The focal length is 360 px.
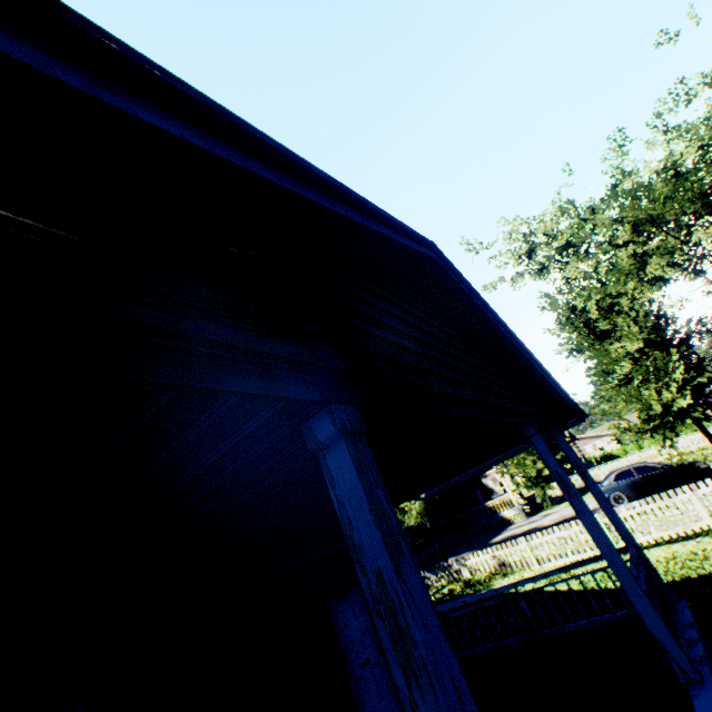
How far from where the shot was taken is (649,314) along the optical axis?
13.2 m

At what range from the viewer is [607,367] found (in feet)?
42.4

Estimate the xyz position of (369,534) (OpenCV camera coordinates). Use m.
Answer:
(0.06, 0.79, 1.58)

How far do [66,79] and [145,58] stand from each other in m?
0.31

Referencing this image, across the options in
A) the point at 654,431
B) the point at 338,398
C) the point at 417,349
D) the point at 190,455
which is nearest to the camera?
the point at 190,455

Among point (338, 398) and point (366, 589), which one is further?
point (338, 398)

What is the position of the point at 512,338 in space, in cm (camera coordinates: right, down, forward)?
(262, -29, 596)

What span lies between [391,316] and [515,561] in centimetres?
1421

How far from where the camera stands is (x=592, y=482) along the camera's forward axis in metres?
7.19

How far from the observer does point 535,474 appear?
14.5m

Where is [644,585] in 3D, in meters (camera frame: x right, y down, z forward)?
(4.29, 3.41, 5.29)

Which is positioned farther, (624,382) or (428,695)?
(624,382)

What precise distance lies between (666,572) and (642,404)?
534 centimetres

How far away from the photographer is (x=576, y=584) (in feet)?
35.0

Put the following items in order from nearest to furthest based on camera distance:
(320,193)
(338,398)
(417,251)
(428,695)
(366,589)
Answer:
(428,695), (366,589), (338,398), (320,193), (417,251)

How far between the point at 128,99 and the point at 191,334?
2.48ft

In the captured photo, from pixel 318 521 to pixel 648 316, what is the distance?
1313cm

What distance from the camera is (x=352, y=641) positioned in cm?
694

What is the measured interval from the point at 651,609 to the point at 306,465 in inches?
205

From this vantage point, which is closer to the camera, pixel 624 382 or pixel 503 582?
pixel 503 582

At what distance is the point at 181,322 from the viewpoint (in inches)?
55.3

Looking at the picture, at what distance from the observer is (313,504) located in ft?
13.8

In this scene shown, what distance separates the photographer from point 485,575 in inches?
546
